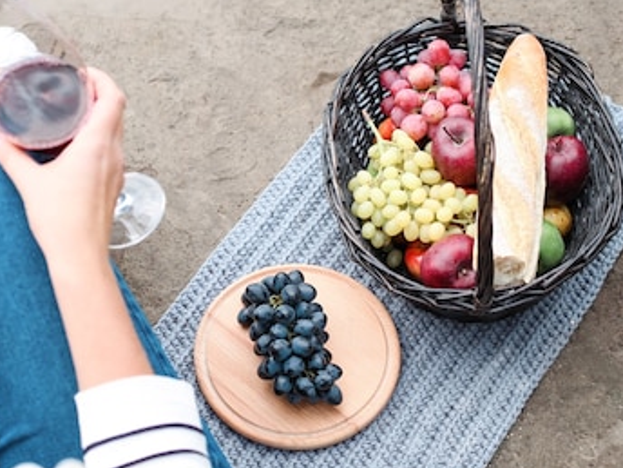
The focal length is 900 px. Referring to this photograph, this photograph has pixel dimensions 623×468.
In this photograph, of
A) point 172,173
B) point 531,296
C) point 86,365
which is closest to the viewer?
point 86,365

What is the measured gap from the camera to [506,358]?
58.6 inches

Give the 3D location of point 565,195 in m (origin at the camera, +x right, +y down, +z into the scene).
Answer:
(0.39, -0.06, 1.42)

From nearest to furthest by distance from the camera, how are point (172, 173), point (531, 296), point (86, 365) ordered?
point (86, 365) < point (531, 296) < point (172, 173)

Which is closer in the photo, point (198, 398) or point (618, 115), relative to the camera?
point (198, 398)

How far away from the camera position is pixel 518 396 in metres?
1.46

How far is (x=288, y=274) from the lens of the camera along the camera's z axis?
139 cm

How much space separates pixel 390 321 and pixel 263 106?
53 cm

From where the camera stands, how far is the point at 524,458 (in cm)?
143

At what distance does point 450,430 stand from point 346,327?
0.23 metres

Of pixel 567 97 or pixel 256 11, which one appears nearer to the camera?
pixel 567 97

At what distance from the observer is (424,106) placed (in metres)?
1.44

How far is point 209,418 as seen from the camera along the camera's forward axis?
141 cm

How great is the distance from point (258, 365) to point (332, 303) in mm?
161

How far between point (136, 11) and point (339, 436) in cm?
98

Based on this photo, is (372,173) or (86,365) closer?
(86,365)

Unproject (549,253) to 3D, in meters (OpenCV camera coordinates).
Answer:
(0.35, 0.03, 1.35)

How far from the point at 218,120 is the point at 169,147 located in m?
0.11

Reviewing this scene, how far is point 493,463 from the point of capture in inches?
56.2

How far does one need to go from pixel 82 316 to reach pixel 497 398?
2.58ft

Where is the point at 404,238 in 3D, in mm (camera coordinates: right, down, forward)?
(142, 8, 1396)

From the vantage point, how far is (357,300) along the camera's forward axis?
57.9 inches

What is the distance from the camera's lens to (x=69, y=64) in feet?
3.28
